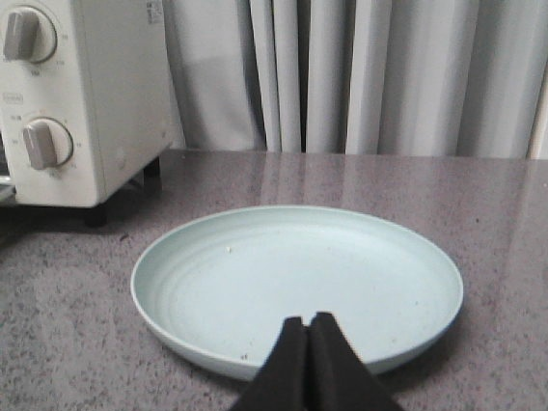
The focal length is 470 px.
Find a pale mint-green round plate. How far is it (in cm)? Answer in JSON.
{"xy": [217, 285], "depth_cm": 31.7}
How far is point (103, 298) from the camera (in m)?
0.30
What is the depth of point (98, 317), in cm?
28.5
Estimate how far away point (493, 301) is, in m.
0.32
